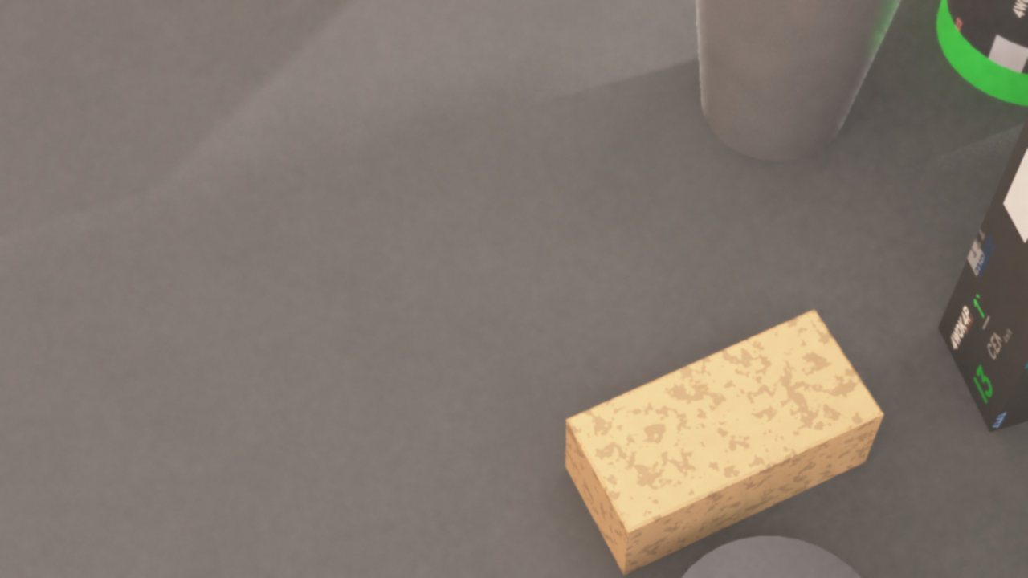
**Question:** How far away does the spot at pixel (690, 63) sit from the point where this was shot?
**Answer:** ~0.518 m.

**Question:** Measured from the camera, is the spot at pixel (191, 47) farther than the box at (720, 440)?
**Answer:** Yes.

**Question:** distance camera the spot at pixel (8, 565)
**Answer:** ~0.437 m.

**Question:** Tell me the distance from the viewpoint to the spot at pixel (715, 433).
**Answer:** ~0.417 m.

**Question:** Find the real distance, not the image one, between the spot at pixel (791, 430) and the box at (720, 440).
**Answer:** ~0.019 m.

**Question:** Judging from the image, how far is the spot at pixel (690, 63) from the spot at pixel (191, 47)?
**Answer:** ~0.163 m.

